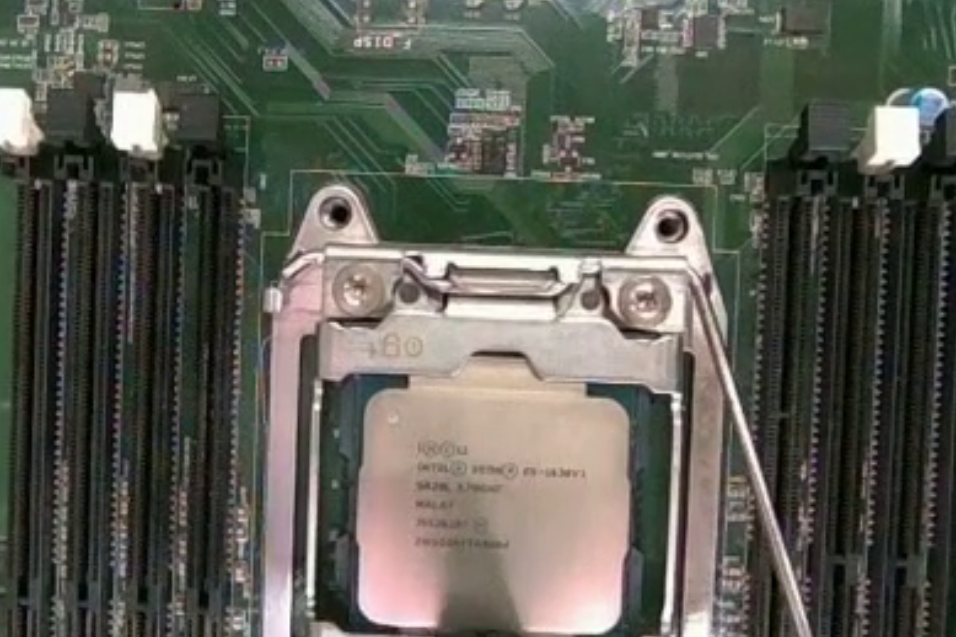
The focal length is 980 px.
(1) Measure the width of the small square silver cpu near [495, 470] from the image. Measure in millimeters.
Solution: 44
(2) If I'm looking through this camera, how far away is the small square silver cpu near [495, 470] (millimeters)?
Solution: 155
